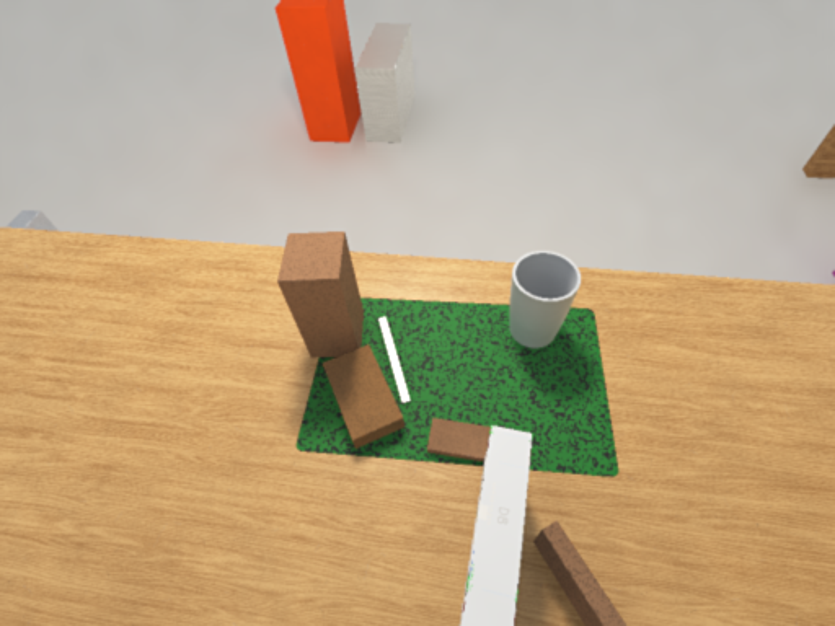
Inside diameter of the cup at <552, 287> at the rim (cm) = 7.2
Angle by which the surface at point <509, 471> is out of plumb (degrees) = 90
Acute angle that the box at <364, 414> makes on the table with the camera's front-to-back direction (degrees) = 20
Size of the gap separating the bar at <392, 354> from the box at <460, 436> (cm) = 3.9
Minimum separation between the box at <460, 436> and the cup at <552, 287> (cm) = 12.7
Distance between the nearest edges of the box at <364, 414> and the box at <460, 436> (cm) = 3.2
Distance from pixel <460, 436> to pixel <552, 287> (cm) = 22.8
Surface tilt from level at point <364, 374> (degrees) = 0
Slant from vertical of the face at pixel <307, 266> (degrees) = 90
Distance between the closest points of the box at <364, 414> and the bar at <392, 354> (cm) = 1.0
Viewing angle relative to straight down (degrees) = 37
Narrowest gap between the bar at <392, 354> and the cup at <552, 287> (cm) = 15.8
